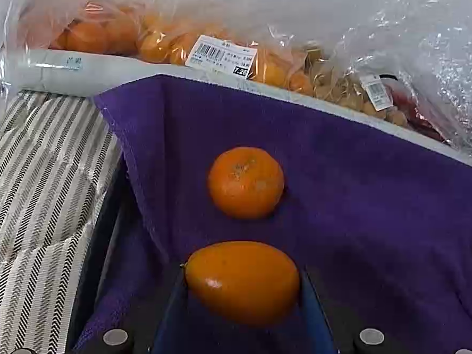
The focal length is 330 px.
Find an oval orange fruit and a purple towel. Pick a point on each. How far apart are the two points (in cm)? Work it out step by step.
Oval orange fruit: at (246, 281), depth ≈ 10.6 cm
Purple towel: at (390, 219), depth ≈ 21.3 cm
Gap in the image plane ≈ 10.4 cm
Depth gap = 21.3 - 10.6 = 10.7 cm
Straight-line distance = sqrt(gap in the image plane^2 + depth gap^2) = sqrt(10.4^2 + 10.7^2) = 14.9 cm
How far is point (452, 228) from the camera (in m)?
0.229
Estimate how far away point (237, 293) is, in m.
0.104
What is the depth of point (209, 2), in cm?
27.8
